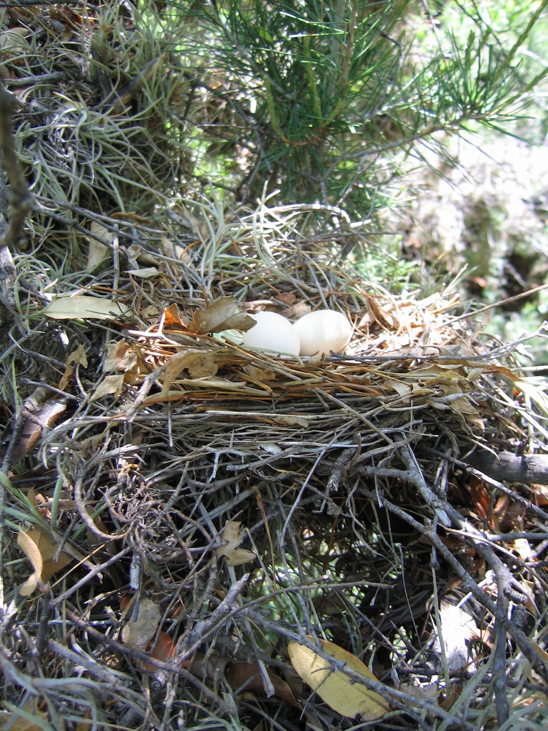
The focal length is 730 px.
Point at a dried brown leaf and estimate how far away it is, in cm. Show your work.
Location: (258, 682)
Endpoints: (229, 669), (302, 706)
Apparent span = sqrt((302 - 229)**2 + (706 - 669)**2) = 82 px
Physical span ~ 4.3 cm
Depth = focal length * physical span / apparent span = 730 * 4.3 / 82 = 38.3 cm
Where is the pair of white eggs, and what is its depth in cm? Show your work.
Location: (299, 333)
Endpoints: (243, 335), (351, 332)
Apparent span = sqrt((351 - 243)**2 + (335 - 332)**2) = 108 px
Physical span ~ 7.1 cm
Depth = focal length * physical span / apparent span = 730 * 7.1 / 108 = 48.0 cm
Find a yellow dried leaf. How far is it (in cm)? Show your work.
Location: (337, 680)
Endpoints: (289, 642), (382, 716)
Apparent span = sqrt((382 - 289)**2 + (716 - 642)**2) = 119 px
Physical span ~ 5.9 cm
Depth = focal length * physical span / apparent span = 730 * 5.9 / 119 = 36.2 cm
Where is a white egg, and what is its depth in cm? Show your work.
Location: (323, 332)
Endpoints: (299, 335), (351, 328)
Apparent span = sqrt((351 - 299)**2 + (335 - 328)**2) = 52 px
Physical span ~ 3.5 cm
Depth = focal length * physical span / apparent span = 730 * 3.5 / 52 = 49.1 cm
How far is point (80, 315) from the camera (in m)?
0.432
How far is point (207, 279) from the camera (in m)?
0.493
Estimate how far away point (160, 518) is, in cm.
37.8
